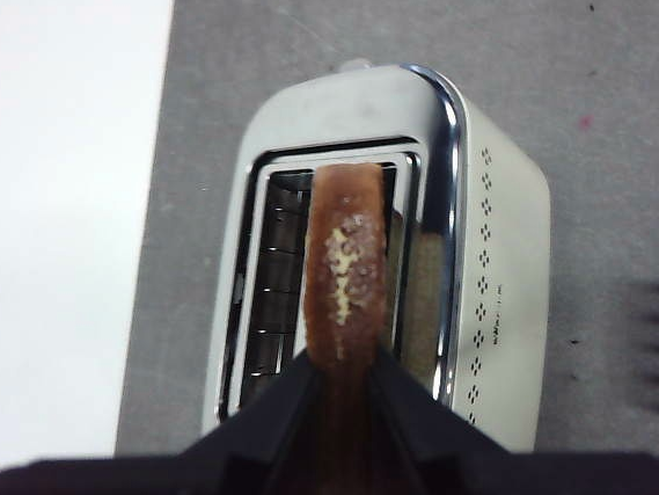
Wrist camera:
the cream toaster near (x=496, y=259) camera distance - 28.0 centimeters
the cream toaster near (x=496, y=259) → point (x=581, y=28) length - 23.4 centimeters
dist point (x=253, y=191) to point (x=419, y=376) - 16.0 centimeters
point (x=581, y=28) distance from lens - 39.8 centimeters
lens-to-point (x=478, y=75) distance - 44.4 centimeters
